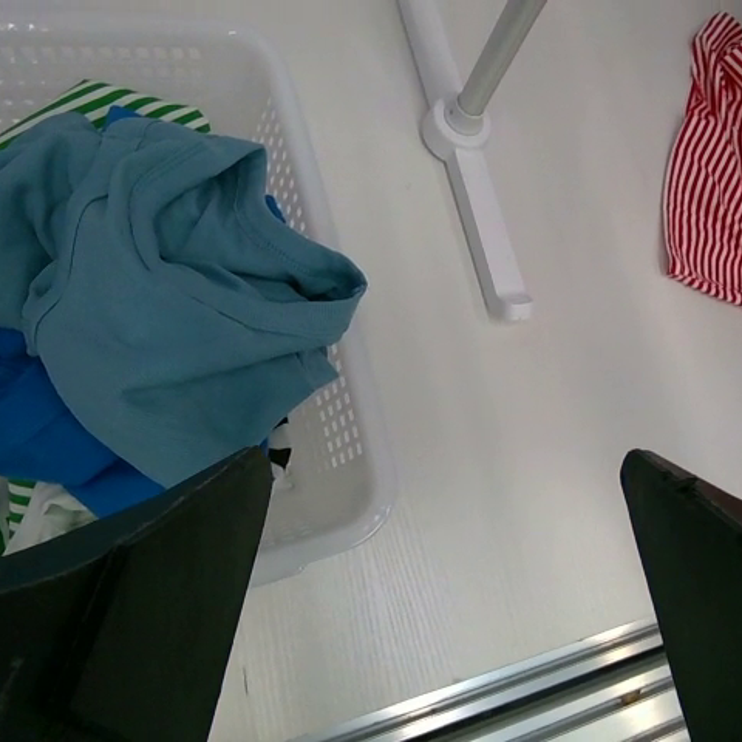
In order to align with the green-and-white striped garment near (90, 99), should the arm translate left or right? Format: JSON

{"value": "left"}

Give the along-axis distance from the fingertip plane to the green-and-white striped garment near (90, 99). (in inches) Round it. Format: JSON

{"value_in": 11}

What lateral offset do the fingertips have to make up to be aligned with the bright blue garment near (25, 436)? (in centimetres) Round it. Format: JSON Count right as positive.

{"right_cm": -22}

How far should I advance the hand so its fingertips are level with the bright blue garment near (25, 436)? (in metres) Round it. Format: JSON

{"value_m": 0.09}

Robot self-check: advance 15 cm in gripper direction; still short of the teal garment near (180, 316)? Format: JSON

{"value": false}

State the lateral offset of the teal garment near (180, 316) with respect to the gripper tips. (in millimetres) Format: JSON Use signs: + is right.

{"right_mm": -125}

